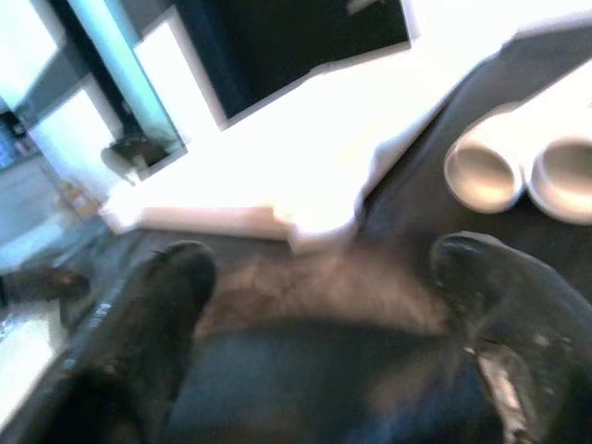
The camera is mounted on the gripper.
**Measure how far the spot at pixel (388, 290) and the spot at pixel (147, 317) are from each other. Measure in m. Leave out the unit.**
0.148

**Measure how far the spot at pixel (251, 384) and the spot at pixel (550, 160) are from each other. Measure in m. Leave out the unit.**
0.191

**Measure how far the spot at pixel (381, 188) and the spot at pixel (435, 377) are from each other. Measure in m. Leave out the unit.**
0.187

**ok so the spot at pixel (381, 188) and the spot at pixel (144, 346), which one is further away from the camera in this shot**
spot at pixel (381, 188)

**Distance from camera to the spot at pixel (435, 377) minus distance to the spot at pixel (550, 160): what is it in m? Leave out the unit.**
-0.061

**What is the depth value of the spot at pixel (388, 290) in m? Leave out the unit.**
0.194

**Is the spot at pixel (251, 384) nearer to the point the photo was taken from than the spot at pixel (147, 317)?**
no

